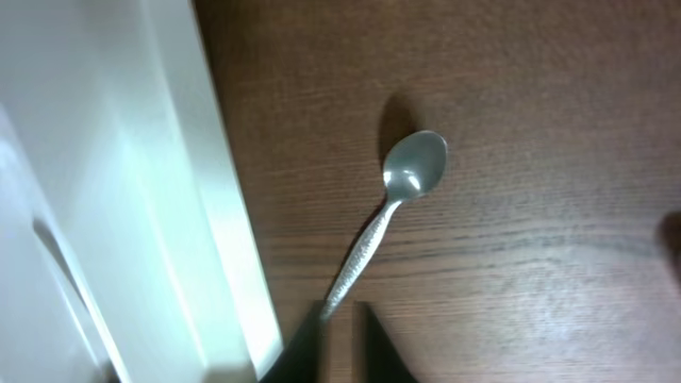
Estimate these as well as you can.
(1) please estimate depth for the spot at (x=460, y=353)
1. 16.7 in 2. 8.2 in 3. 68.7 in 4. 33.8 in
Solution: 2.
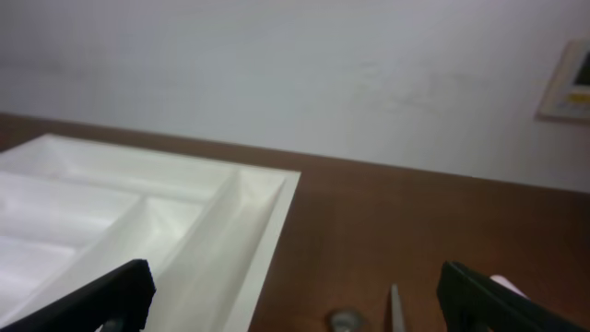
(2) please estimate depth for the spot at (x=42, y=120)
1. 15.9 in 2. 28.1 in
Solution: 2.
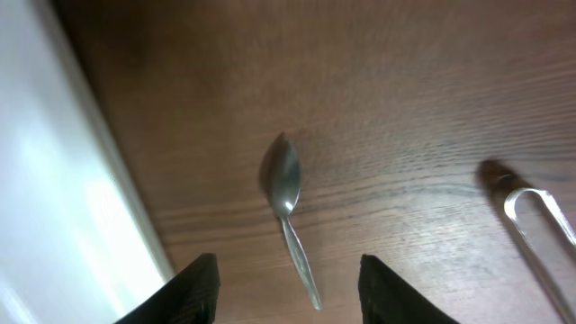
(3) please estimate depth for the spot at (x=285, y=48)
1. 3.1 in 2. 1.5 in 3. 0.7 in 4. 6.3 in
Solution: 4.
